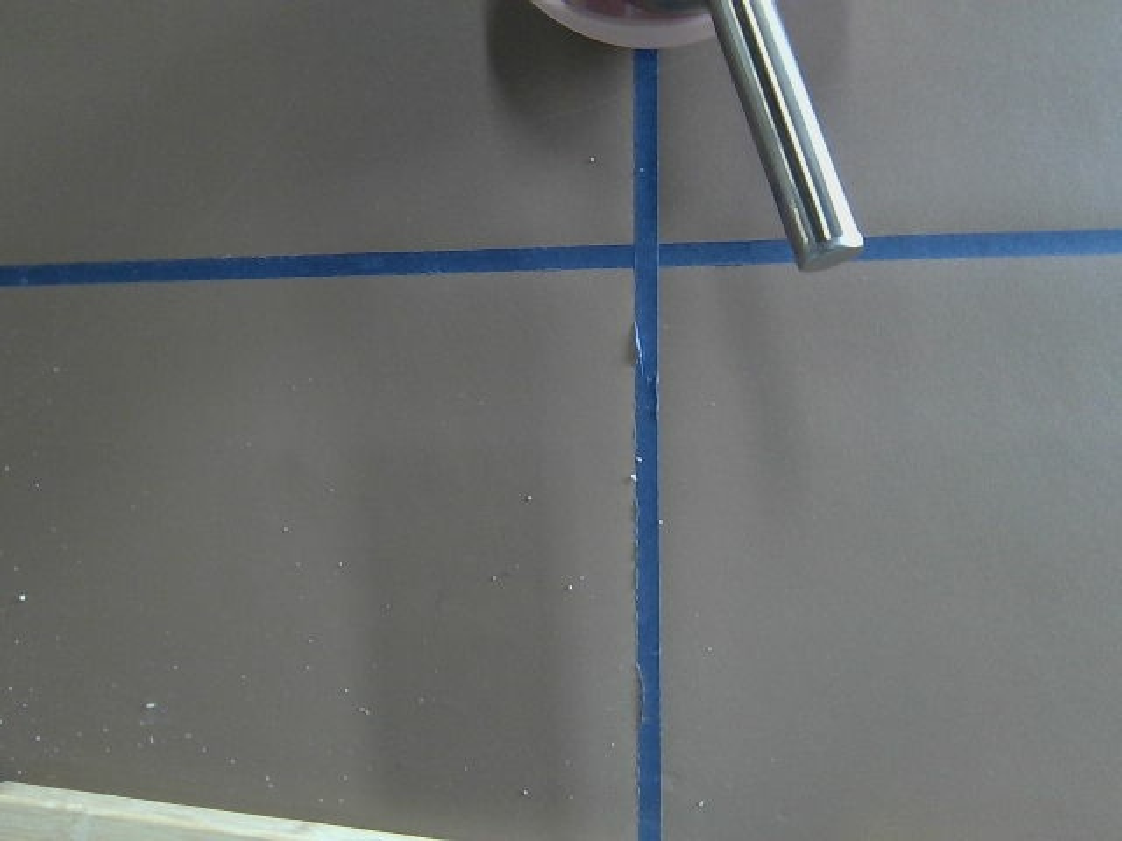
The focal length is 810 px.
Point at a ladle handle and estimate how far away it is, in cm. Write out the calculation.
Location: (824, 235)
Opposite edges: (754, 138), (815, 116)
Size in pixels = sqrt((815 - 754)^2 + (138 - 116)^2) = 65 px
Physical size ≈ 1.8 cm
Depth = focal length * physical size / size in pixels = 810 * 1.8 / 65 = 22.4 cm
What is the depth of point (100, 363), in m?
0.375
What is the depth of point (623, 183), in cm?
34.6
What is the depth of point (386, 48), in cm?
35.5
